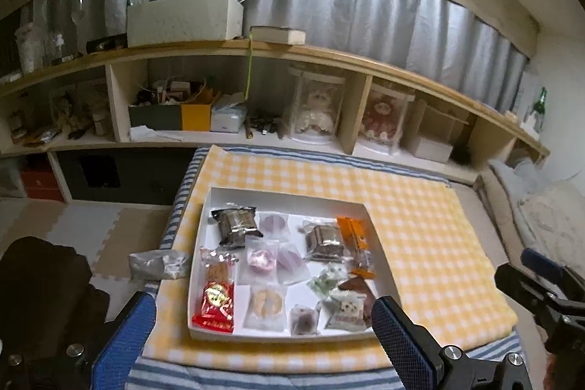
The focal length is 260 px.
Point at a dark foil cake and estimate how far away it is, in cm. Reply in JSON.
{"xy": [235, 224], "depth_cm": 45.4}
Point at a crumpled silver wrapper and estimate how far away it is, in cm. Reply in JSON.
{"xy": [157, 263], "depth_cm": 39.1}
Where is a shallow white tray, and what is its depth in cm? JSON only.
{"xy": [216, 193], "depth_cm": 49.6}
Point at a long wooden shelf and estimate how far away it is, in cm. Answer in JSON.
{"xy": [304, 54], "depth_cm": 53.9}
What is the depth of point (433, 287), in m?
0.457
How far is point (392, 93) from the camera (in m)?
0.652
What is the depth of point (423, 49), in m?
0.720
